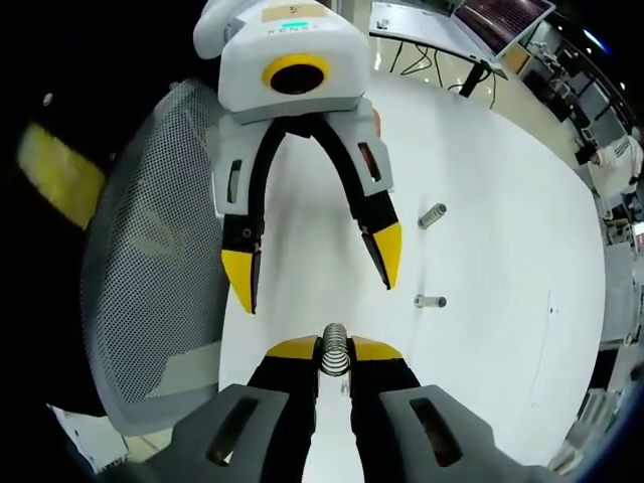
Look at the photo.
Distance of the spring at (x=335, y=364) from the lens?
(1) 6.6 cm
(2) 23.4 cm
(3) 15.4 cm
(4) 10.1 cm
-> 4
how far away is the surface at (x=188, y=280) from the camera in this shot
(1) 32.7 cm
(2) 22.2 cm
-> 2
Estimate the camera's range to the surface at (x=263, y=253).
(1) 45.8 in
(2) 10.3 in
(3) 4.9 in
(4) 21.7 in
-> 2
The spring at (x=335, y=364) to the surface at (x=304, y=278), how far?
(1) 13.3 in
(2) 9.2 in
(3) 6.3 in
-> 3
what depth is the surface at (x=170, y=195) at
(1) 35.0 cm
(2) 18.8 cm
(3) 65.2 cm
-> 2
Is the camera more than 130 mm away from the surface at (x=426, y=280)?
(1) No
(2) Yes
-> 2
